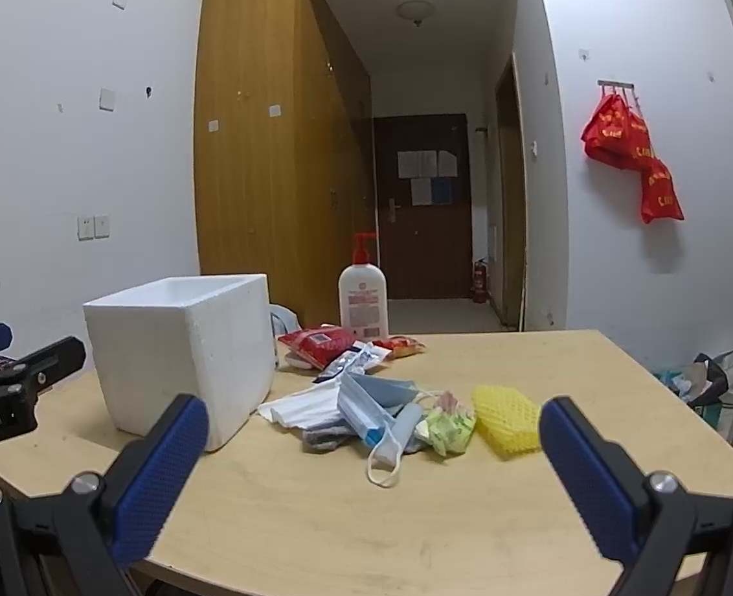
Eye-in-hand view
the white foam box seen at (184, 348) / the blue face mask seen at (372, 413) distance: 196 mm
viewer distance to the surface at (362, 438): 373 mm
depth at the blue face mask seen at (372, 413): 387 mm
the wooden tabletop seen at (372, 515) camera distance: 287 mm
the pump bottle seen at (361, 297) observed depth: 679 mm
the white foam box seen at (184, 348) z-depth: 353 mm
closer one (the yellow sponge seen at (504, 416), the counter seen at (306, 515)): The counter
